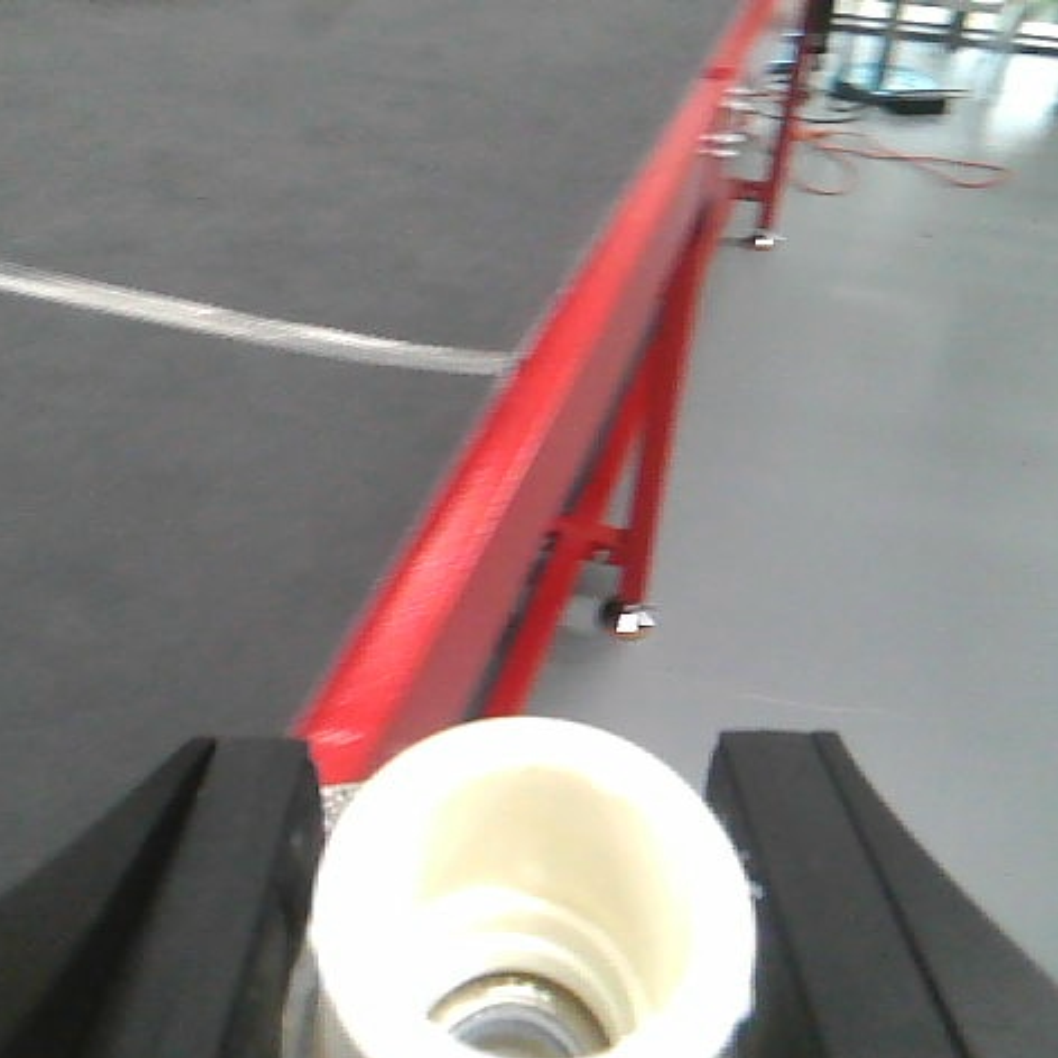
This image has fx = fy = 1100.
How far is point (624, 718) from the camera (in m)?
1.902
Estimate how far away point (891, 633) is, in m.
2.139
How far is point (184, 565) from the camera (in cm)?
53.1
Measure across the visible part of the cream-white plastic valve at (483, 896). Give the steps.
True size ≈ 3.8 cm
Edges: (314, 896), (749, 896)
Apparent size = 749 - 314 = 435 px
